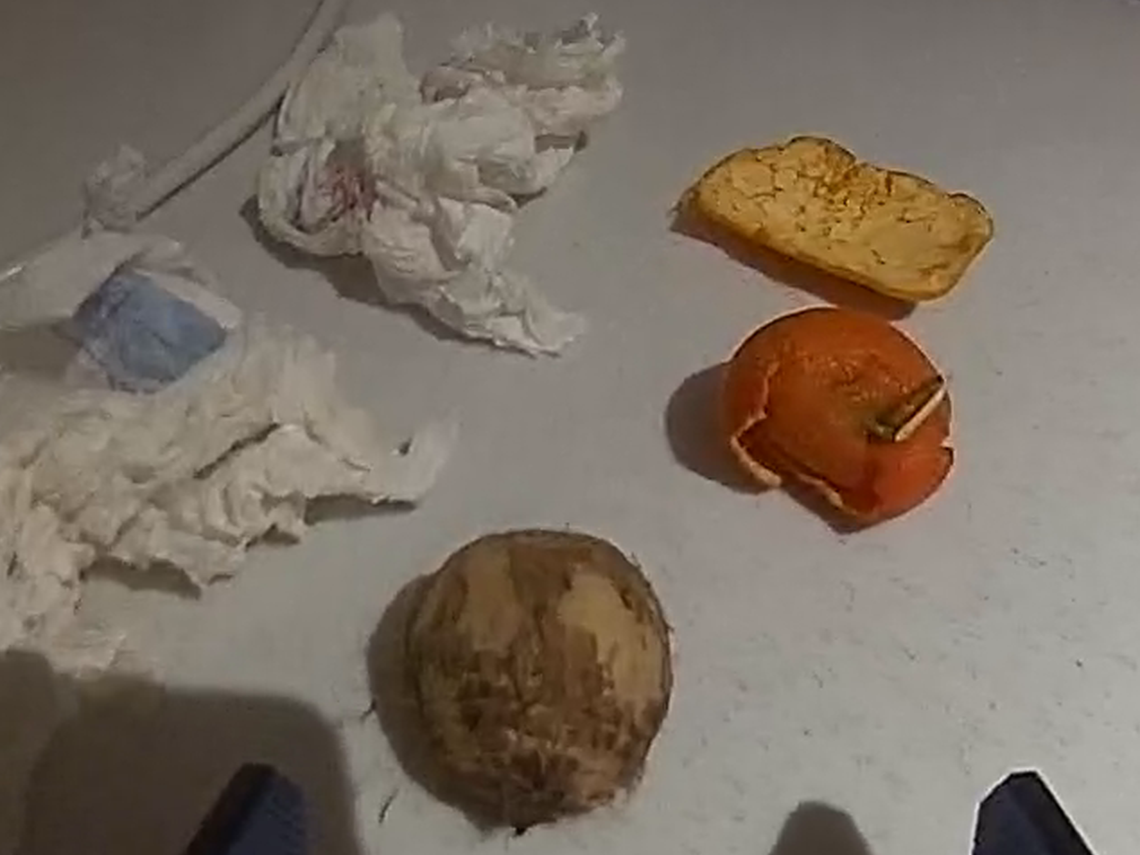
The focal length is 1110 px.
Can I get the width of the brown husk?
It's about 3.1 centimeters across.
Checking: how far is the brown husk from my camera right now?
Maybe 12.3 centimeters.
